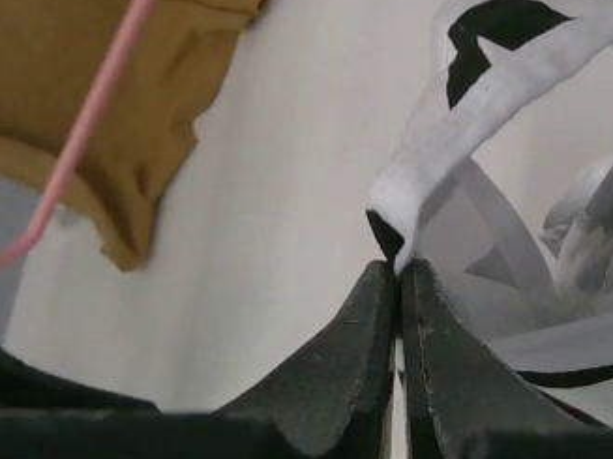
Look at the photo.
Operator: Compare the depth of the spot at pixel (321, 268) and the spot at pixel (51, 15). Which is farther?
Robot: The spot at pixel (51, 15) is further away.
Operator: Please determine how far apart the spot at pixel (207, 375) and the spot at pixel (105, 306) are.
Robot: Estimated: 14.9 centimeters.
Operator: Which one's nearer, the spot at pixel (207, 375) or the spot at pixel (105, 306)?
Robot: Pretty sure it's the spot at pixel (207, 375).
